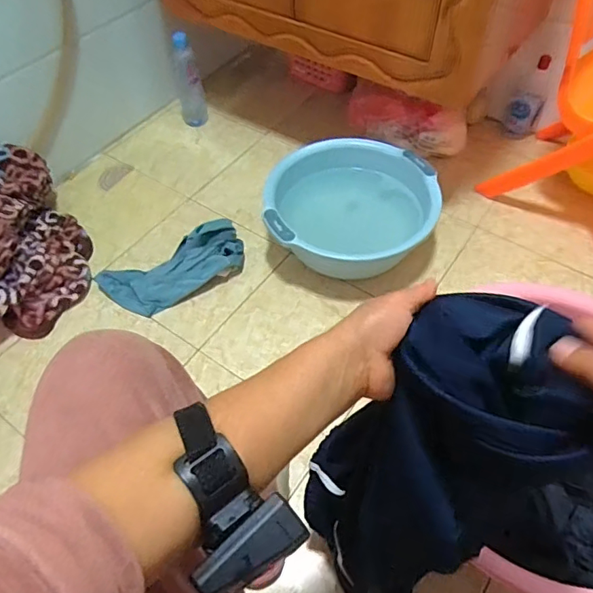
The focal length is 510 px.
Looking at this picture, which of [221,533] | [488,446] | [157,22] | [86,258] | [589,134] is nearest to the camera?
[221,533]

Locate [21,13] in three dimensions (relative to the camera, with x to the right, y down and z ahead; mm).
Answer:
(-571, -587, 1057)

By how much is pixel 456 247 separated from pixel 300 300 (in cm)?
38.9

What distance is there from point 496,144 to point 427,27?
0.666 meters

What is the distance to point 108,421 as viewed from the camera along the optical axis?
40.1 cm

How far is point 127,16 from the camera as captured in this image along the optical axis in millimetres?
1250

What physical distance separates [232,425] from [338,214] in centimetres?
93.3

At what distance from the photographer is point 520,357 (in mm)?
378

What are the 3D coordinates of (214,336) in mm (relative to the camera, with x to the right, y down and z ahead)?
(-168, 81, 1041)

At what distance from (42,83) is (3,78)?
0.097 meters

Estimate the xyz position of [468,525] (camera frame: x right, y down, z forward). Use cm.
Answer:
(20.2, 26.9, 60.0)

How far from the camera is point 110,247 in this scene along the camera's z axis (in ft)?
3.884

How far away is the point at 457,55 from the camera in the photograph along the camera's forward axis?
3.066 ft

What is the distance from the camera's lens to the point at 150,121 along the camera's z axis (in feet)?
4.780

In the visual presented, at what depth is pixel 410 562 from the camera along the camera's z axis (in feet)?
1.880

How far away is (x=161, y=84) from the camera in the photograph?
1.435 metres

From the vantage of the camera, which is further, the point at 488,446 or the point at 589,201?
the point at 589,201

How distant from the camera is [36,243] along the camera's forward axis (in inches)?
44.90

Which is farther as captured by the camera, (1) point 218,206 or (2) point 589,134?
(1) point 218,206

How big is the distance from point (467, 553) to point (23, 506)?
0.509 meters

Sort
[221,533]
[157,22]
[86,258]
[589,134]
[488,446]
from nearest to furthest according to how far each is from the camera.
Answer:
[221,533], [488,446], [589,134], [86,258], [157,22]

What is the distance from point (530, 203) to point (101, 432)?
116.6 cm

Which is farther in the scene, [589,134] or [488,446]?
[589,134]
